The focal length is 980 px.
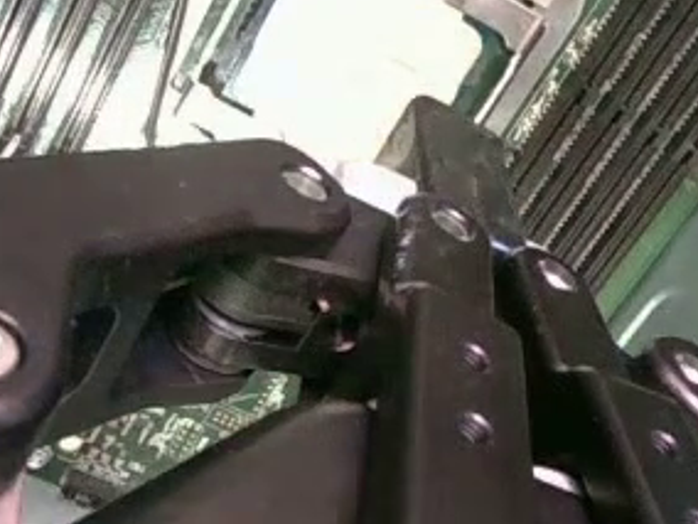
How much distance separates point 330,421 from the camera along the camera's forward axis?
0.087 m

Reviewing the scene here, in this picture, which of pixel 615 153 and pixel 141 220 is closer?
pixel 141 220

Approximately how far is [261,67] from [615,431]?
0.138 metres

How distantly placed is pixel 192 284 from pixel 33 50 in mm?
125

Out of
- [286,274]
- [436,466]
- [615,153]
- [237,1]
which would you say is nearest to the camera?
[436,466]

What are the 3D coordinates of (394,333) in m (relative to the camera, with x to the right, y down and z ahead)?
(0.004, 0.007, 0.096)

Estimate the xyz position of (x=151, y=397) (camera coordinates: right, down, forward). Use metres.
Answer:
(-0.021, 0.015, 0.107)

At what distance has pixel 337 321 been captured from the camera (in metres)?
0.114

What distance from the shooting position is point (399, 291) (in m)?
0.102

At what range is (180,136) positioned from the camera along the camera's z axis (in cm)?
21.9

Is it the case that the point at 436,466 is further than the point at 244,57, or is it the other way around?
the point at 244,57

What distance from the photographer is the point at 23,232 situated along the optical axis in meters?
0.082

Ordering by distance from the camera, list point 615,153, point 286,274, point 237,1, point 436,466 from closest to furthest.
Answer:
point 436,466 → point 286,274 → point 237,1 → point 615,153

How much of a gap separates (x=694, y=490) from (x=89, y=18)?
165 millimetres

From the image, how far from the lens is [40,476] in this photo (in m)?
0.268

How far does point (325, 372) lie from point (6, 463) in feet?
0.168

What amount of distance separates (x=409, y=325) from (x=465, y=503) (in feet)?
0.076

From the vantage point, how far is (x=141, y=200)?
9.4 cm

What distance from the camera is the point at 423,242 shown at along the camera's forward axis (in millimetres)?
114

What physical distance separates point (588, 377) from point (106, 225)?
5.1 cm

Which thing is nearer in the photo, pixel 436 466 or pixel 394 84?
pixel 436 466

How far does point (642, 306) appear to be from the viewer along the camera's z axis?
244 millimetres

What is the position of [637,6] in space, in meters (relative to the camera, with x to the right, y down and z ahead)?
(0.063, -0.056, 0.209)
